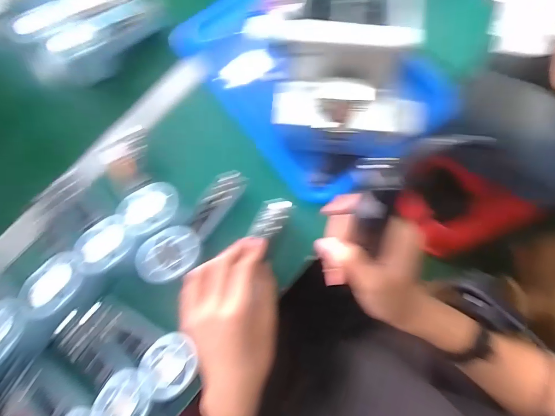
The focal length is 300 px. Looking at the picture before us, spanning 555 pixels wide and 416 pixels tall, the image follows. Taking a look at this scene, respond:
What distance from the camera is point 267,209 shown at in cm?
38.6

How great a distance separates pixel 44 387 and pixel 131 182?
0.834 ft

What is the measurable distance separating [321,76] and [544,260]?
3.270 ft

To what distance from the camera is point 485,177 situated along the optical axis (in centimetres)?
67.3

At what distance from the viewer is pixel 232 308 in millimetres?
302

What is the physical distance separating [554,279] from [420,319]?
92.5 cm

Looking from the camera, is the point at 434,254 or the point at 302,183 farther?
the point at 434,254

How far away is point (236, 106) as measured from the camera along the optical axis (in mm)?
441

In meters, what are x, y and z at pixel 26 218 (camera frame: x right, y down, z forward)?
(-0.360, 0.016, 0.436)

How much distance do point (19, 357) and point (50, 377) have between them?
0.043 meters

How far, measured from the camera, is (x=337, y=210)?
30.0 centimetres

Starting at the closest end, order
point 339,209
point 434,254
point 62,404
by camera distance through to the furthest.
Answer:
point 339,209
point 62,404
point 434,254

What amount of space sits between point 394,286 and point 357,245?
0.176ft

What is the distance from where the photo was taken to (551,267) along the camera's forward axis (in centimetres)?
90.8

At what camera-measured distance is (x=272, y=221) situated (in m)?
0.380

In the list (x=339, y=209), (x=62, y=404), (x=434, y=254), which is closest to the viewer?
(x=339, y=209)

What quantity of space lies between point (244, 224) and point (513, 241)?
1015 millimetres

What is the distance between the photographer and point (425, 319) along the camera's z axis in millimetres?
295

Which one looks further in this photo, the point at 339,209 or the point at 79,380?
the point at 79,380

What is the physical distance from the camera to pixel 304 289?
0.489 meters

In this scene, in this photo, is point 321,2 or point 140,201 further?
point 140,201

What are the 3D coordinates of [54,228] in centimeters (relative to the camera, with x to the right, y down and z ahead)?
(-28.0, 2.6, 38.1)

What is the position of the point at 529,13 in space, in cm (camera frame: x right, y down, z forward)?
(35.1, -27.2, 42.4)
